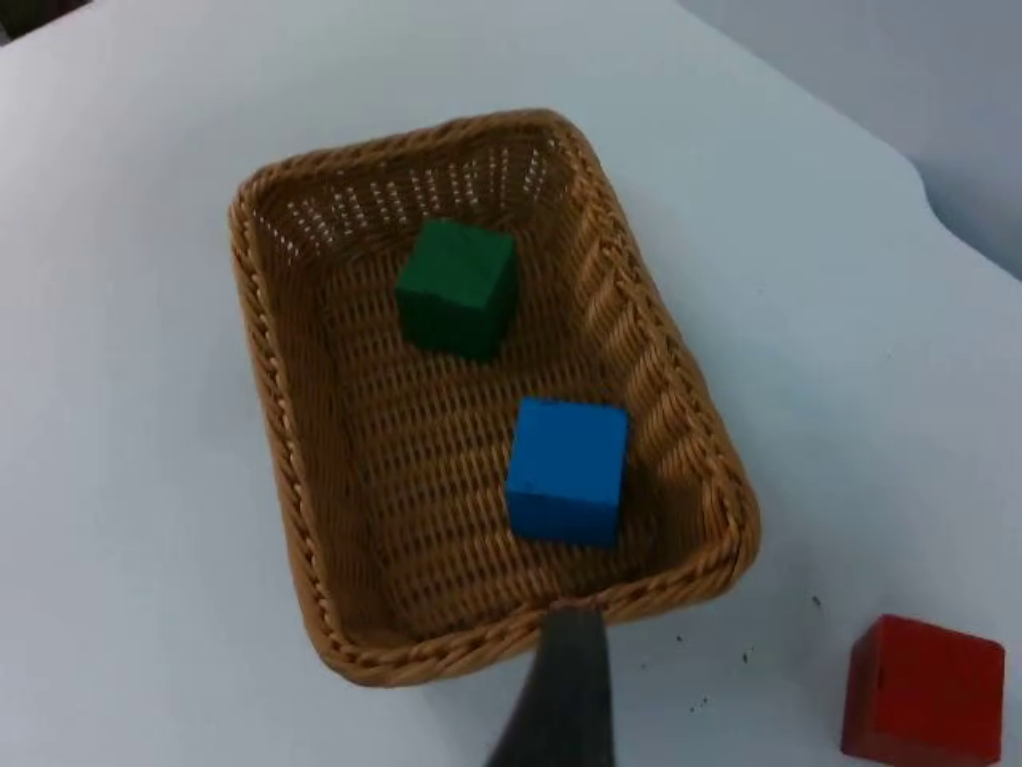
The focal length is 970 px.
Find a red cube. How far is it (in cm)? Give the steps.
Location: (925, 691)
Edge pixels: (846, 685), (1002, 702)
Apparent size = √((1002 - 846)² + (702 - 685)²) = 157 px
True size ≈ 6.3 cm
Distance from the camera = focal length × true size / apparent size = 970 × 6.3 / 157 = 38.9 cm
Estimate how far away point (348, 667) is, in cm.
38.4
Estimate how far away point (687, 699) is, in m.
0.439
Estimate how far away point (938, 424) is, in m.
0.506
